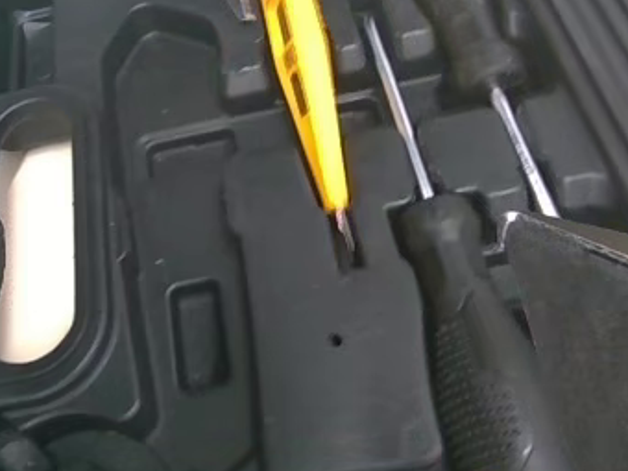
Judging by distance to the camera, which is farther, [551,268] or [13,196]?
[13,196]

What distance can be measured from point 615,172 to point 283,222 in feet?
0.279

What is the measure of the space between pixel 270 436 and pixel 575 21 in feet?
0.463

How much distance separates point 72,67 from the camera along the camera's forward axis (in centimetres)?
22.7

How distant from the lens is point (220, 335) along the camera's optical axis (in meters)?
0.193

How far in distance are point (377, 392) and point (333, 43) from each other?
0.350ft

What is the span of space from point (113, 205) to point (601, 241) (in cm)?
14.6

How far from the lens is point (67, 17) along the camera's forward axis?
237 mm

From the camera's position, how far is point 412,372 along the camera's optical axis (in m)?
0.180

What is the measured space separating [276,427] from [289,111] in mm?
94

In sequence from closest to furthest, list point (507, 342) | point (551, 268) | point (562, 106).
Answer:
point (551, 268), point (507, 342), point (562, 106)

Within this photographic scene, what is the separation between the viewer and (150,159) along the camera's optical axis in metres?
0.217

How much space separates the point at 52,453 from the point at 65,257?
5.8 cm

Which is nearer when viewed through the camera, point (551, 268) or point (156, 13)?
point (551, 268)

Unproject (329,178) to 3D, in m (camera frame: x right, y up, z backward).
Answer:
(0.004, 0.016, -0.200)

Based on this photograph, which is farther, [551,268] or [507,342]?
[507,342]

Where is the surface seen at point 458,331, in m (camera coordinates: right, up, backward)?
(0.033, -0.022, -0.181)

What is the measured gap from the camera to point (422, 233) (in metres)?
0.194

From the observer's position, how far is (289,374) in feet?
0.589

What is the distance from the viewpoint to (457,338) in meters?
0.181

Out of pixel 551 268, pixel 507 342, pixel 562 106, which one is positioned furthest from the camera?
pixel 562 106

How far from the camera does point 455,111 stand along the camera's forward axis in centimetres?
21.3

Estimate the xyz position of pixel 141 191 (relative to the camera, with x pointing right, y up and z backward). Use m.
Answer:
(-0.051, 0.013, -0.210)
